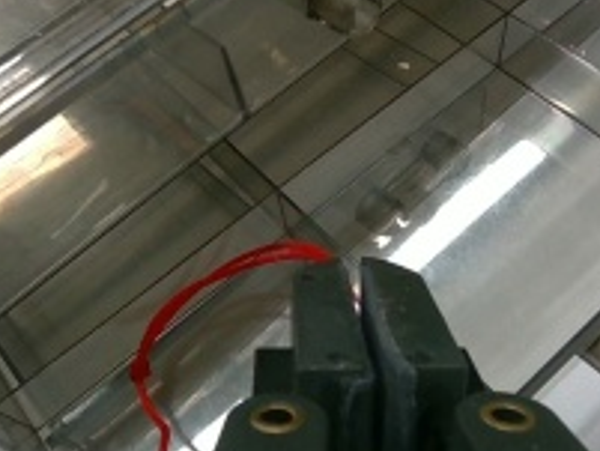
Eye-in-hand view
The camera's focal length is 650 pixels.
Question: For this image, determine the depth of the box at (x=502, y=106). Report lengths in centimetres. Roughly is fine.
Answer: 20 centimetres

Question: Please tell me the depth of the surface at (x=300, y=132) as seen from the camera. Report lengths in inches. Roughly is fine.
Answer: 9 inches

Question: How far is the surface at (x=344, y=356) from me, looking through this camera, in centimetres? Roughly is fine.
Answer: 8 centimetres

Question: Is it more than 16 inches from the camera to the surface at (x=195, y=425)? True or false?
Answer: false

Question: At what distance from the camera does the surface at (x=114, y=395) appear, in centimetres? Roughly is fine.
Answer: 17 centimetres

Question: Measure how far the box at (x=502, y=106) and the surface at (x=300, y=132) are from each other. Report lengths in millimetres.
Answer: 65 millimetres

